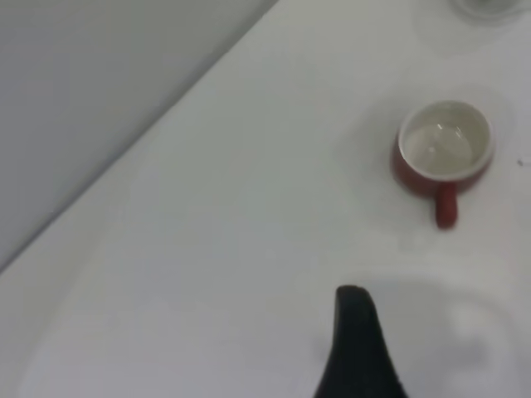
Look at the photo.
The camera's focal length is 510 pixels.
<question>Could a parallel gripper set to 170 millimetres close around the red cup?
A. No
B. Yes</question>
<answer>B</answer>
